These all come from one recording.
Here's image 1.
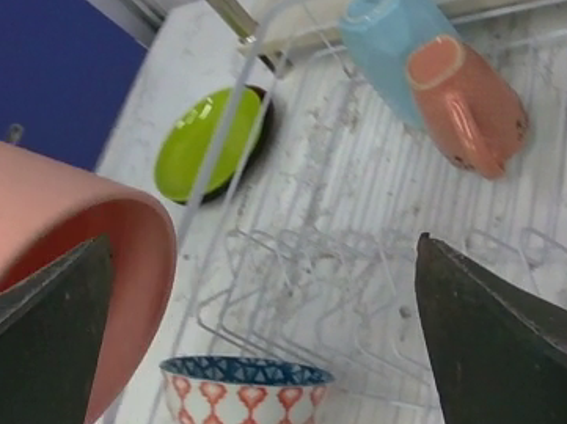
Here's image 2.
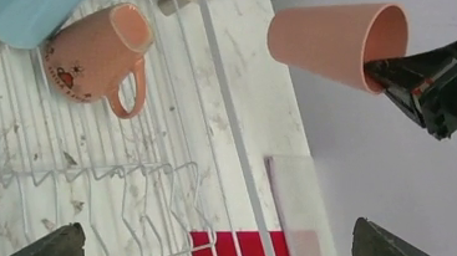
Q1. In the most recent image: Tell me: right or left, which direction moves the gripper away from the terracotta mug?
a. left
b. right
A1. b

